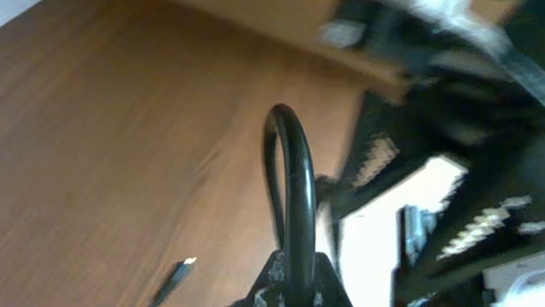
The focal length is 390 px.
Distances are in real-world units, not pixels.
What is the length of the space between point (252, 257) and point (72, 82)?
407 mm

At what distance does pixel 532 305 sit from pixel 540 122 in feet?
1.03

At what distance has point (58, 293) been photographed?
455 mm

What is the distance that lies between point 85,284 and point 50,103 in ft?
0.97

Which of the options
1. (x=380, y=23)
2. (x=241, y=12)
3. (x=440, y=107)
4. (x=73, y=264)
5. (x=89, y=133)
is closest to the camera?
(x=380, y=23)

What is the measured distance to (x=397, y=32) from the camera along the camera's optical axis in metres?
0.15

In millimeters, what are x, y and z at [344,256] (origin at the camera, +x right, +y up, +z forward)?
(107, -150, 573)

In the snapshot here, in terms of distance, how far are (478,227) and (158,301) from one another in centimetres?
40.8

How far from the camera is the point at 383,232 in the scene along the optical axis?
619 mm

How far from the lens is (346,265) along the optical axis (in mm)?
566

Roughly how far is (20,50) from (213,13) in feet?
1.26

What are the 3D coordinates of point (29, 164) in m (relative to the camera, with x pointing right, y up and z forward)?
(-0.320, -0.014, 0.542)

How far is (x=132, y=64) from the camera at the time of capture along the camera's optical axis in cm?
71.2

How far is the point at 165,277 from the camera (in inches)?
19.40

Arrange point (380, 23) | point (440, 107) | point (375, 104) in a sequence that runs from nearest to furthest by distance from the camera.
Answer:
point (380, 23) < point (440, 107) < point (375, 104)

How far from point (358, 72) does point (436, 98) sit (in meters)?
0.73

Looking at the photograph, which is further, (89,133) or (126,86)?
(126,86)

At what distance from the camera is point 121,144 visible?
0.60 metres

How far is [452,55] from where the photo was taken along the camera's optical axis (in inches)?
6.54

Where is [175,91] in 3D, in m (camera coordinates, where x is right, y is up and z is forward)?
(-0.168, 0.109, 0.695)

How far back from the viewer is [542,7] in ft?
0.57

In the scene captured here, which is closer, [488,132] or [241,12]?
[488,132]

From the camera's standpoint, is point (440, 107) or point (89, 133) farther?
point (89, 133)
